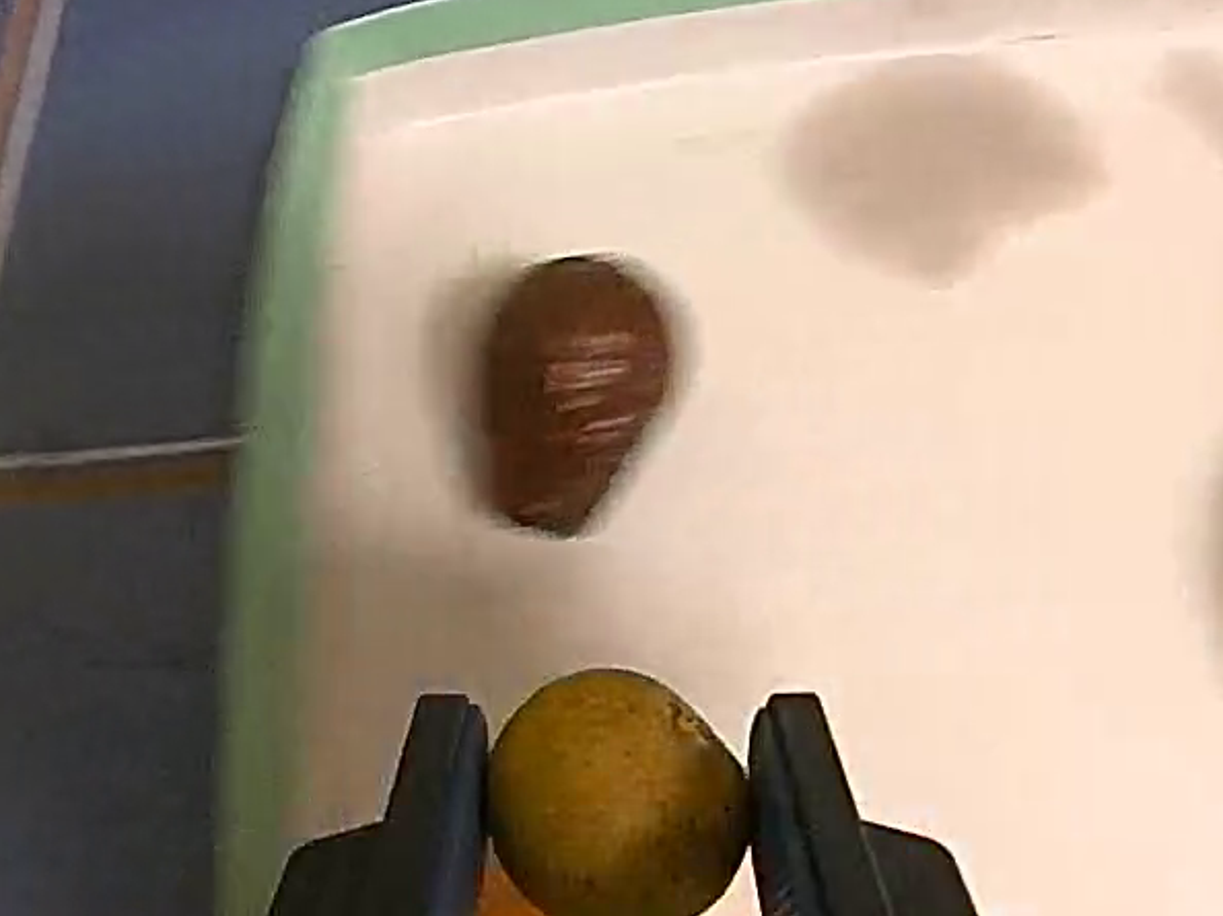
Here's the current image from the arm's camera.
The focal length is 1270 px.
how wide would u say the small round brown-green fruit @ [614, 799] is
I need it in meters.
~0.026 meters.

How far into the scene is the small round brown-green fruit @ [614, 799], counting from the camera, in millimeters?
~108 millimeters.

